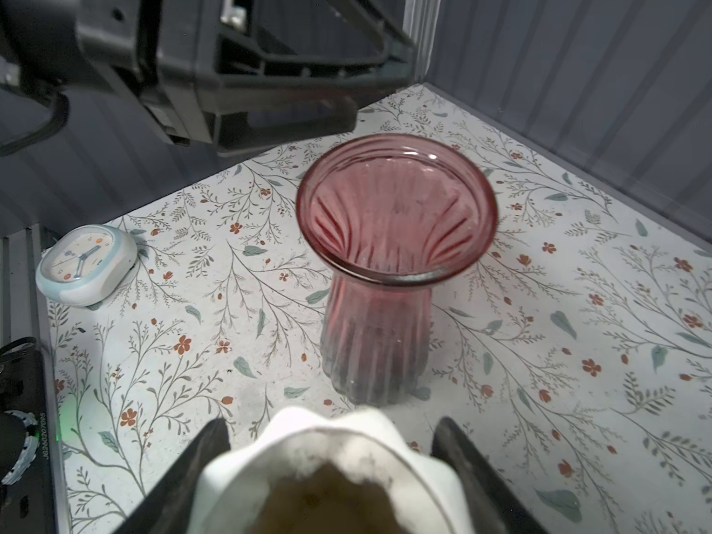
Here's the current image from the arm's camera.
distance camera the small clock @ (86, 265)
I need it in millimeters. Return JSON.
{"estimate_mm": 356}
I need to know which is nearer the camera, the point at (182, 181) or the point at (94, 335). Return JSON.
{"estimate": "point at (94, 335)"}
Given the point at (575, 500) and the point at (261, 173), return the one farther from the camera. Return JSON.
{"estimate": "point at (261, 173)"}
